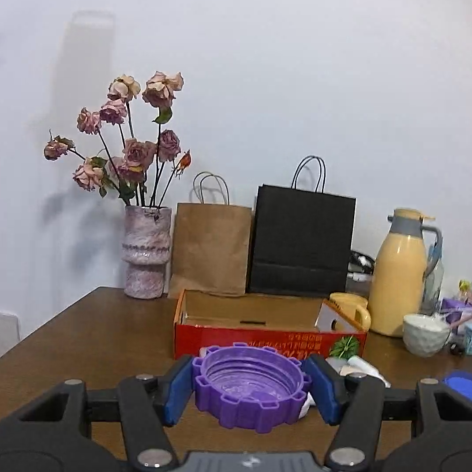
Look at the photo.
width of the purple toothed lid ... 46mm
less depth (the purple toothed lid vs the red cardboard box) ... The purple toothed lid
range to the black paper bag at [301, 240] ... 826mm
